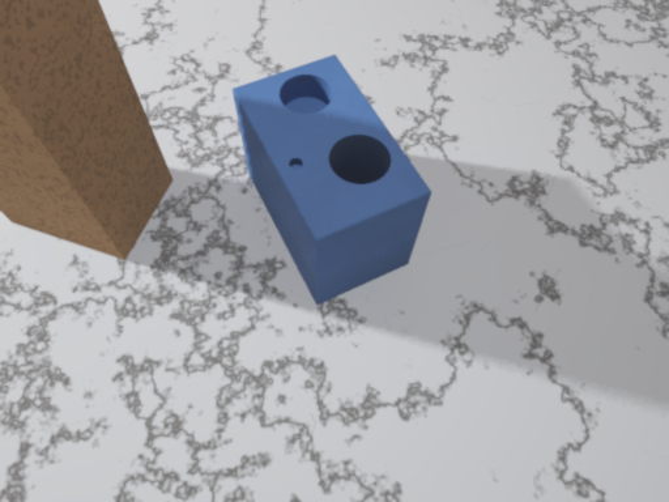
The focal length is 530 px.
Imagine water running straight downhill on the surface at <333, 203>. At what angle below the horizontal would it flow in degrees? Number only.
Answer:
0
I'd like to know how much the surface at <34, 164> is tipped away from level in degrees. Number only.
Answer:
90
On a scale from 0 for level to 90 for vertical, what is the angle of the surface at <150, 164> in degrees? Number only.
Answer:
90
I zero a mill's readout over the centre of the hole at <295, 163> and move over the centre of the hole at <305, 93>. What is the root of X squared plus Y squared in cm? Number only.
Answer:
4
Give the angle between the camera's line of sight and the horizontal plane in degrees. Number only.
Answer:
62
